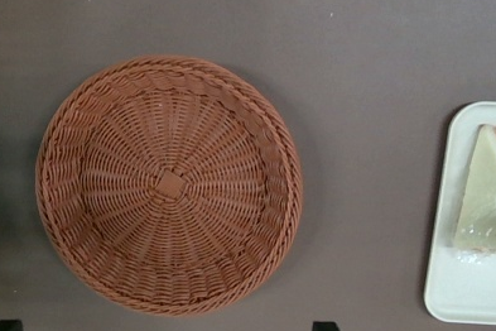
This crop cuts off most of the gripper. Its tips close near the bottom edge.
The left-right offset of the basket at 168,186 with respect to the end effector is 3.2 cm to the left.
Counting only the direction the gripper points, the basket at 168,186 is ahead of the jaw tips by 41.1 cm.
